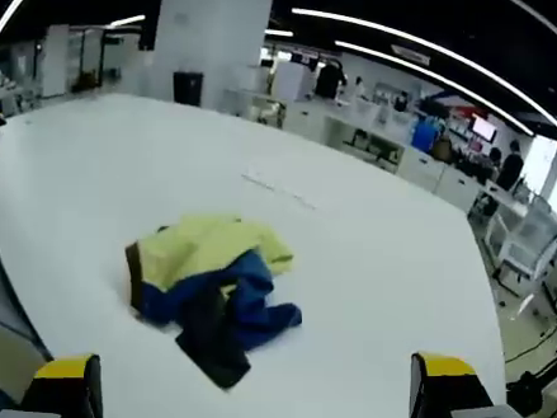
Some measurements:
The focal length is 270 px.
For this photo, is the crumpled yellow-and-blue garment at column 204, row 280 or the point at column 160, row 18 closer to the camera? the crumpled yellow-and-blue garment at column 204, row 280
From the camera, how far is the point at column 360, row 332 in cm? about 34 cm
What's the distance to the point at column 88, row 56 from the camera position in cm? about 447 cm
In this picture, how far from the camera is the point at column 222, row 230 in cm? about 38 cm
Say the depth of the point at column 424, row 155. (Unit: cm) about 209 cm
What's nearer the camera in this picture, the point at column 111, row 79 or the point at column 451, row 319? the point at column 451, row 319
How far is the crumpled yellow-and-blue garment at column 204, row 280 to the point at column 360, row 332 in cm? about 23 cm
